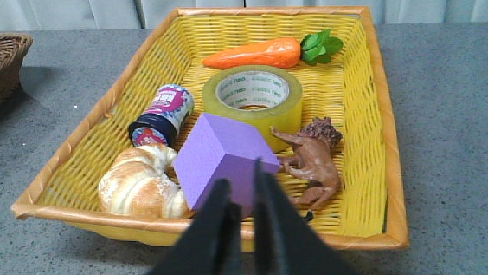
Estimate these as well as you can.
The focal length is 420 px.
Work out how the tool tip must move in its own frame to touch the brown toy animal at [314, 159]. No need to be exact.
0.07m to the right; 0.13m down; 0.25m forward
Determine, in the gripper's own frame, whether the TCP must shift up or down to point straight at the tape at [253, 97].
down
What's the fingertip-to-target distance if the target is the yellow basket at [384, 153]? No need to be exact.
0.27m
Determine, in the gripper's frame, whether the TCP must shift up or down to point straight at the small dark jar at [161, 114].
down
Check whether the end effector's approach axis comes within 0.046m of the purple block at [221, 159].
no
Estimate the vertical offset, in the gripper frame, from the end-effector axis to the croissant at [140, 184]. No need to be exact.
0.12m down
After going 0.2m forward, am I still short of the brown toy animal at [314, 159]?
yes
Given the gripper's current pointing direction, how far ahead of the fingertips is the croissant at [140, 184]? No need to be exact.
0.21m
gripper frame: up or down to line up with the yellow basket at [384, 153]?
down
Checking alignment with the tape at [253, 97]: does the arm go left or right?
right
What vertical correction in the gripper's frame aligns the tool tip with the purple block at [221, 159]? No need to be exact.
0.09m down
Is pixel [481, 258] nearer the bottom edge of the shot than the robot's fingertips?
yes
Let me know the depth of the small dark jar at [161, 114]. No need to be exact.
0.45m
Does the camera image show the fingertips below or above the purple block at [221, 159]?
below
